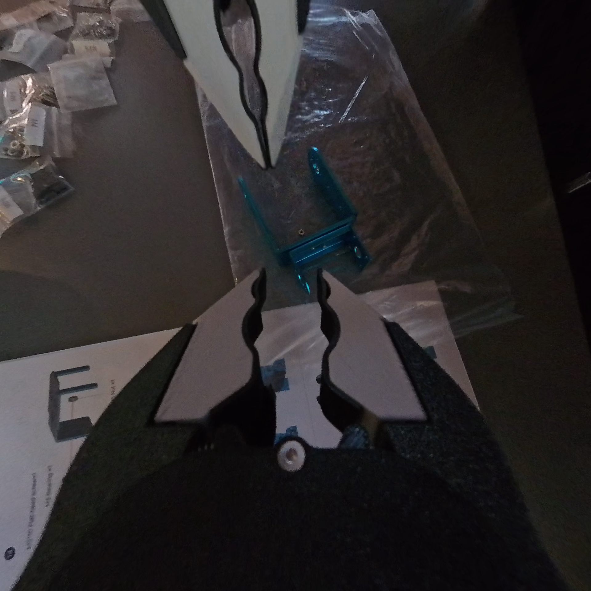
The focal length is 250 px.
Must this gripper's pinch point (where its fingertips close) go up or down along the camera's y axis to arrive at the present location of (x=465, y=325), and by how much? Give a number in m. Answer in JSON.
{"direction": "down", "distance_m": 0.034}

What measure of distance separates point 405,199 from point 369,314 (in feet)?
0.418

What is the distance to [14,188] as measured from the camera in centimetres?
17.9

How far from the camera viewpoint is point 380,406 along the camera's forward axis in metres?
0.065

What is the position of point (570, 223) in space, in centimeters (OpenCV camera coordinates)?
(19.4, -5.1, 17.5)

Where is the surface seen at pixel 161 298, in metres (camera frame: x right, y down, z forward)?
(-0.089, 0.002, 0.165)

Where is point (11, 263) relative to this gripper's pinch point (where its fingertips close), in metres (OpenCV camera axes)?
(-0.195, -0.007, 0.017)

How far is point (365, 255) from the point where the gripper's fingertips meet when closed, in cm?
4.7

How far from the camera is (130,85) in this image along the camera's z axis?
8.19 inches

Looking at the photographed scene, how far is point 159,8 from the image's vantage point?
10.8 centimetres

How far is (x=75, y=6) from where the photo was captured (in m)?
0.228

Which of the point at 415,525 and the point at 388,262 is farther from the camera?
the point at 388,262

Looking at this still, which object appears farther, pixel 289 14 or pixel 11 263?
pixel 11 263

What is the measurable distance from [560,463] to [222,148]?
0.993 feet

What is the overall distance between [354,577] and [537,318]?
0.198 metres

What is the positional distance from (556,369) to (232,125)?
24.8 centimetres

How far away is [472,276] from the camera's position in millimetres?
170

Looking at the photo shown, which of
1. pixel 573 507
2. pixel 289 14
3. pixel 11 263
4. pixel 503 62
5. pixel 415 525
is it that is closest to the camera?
pixel 415 525

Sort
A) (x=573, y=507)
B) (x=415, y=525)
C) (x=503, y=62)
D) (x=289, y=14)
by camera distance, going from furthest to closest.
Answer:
(x=503, y=62) > (x=573, y=507) > (x=289, y=14) > (x=415, y=525)

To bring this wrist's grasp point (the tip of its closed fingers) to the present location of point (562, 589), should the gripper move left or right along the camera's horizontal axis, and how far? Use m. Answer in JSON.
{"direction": "right", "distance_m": 0.042}

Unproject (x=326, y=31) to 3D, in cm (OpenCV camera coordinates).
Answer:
(2.8, -23.9, 22.4)

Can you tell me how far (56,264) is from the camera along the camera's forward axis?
6.70 inches

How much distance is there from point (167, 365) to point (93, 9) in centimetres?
35.3

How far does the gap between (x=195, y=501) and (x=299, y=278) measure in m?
0.129

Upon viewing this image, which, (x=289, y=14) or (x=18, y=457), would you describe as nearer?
(x=289, y=14)

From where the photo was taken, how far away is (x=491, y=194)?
18.5cm

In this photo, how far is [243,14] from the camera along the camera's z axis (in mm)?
228
